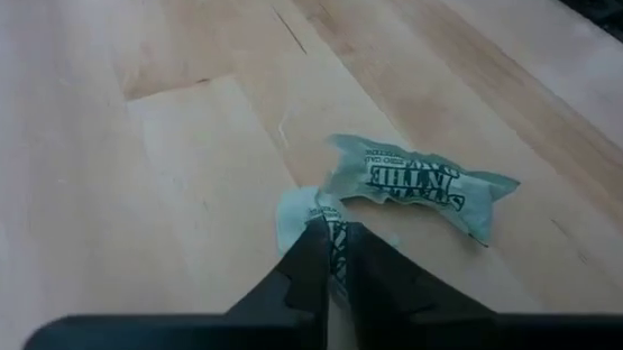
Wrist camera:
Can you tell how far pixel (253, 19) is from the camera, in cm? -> Roughly 17 centimeters.
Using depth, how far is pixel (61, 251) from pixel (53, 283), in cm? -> Roughly 1 centimeter.
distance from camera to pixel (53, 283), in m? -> Roughly 0.10 meters.
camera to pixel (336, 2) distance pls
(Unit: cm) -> Roughly 18 centimeters.
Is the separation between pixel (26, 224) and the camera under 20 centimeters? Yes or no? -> Yes.
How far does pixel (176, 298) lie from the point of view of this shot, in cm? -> Roughly 10 centimeters.
